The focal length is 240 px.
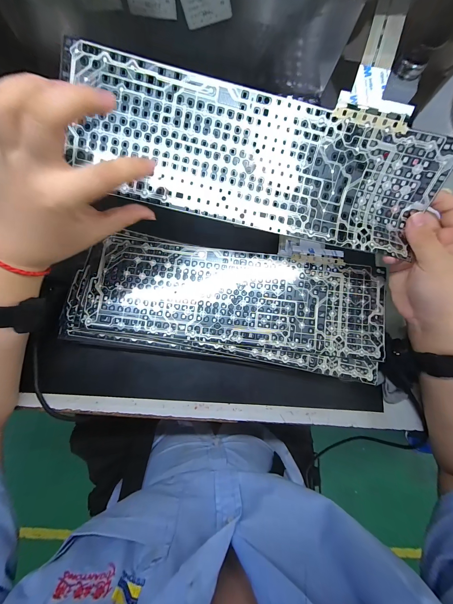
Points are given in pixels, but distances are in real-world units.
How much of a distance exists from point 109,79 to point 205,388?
333 millimetres

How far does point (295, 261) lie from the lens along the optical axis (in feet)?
0.999

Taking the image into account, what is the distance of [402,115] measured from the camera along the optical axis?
0.215 metres

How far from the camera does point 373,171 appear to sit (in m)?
0.240

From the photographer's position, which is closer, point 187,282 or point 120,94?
point 120,94

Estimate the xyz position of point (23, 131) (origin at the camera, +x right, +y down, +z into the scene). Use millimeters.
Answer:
(-126, -107, 149)

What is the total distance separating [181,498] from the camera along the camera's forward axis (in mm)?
272

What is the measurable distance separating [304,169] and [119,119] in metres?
0.181

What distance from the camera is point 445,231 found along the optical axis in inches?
9.75

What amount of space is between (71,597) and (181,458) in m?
0.234

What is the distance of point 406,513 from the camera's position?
339 millimetres

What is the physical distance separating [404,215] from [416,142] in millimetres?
66

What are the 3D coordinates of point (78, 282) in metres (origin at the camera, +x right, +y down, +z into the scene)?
(-0.181, -0.024, 0.291)

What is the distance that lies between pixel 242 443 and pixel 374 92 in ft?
1.637

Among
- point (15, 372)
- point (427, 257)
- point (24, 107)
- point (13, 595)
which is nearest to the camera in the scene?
point (24, 107)

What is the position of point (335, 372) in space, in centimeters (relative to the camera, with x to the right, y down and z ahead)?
(13.2, 8.6, 28.8)

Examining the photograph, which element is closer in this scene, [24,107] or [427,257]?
[24,107]

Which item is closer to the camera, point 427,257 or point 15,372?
point 427,257

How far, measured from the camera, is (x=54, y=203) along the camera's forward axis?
167mm

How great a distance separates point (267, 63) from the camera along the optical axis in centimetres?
38.9

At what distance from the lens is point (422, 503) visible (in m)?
0.320

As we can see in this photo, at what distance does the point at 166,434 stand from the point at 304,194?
470mm

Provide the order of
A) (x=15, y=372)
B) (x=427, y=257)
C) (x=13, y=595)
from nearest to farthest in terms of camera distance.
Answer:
(x=13, y=595) < (x=427, y=257) < (x=15, y=372)
